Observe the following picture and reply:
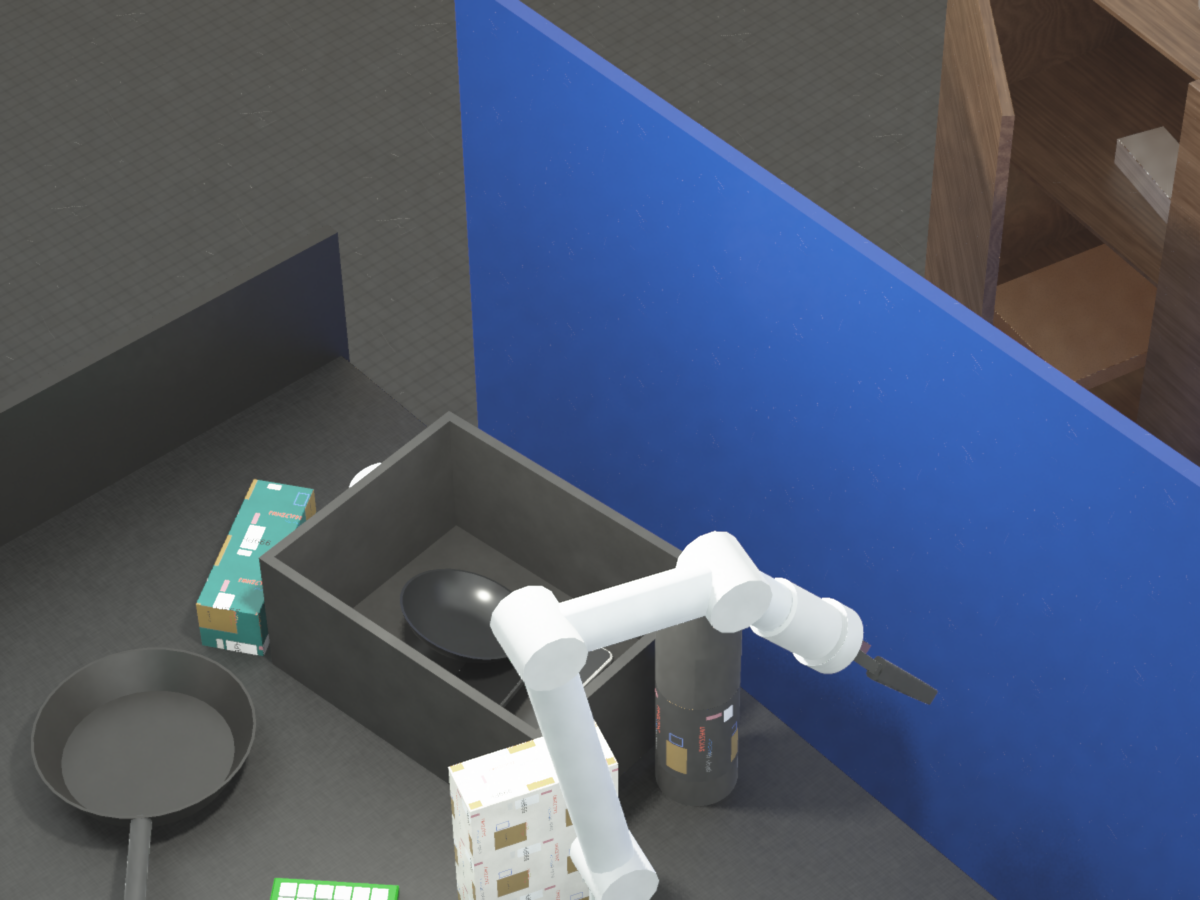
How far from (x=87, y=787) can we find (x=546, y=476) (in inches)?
23.54

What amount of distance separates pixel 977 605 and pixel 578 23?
2450mm

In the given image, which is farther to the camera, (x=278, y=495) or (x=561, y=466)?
(x=561, y=466)

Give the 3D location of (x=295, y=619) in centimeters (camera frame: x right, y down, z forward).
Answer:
(-32.9, 18.3, 324.4)

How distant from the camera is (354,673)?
3221 millimetres

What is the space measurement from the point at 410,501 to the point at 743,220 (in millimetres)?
494

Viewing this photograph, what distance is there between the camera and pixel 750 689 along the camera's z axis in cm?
376.6

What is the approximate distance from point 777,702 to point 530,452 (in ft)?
1.58

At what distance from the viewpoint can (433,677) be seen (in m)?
3.11

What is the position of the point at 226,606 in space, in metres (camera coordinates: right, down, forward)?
(-0.411, 0.172, 3.311)

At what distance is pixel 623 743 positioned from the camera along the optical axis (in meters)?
3.19

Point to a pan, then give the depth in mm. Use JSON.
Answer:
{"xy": [143, 742], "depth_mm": 3256}

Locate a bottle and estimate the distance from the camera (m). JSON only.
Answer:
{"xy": [697, 711], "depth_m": 3.083}

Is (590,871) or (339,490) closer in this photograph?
(590,871)

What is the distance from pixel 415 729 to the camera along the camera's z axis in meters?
3.20

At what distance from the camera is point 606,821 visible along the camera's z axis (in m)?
2.80

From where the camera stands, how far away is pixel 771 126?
207.18 inches

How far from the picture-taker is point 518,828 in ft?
9.73

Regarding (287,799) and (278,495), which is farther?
(278,495)
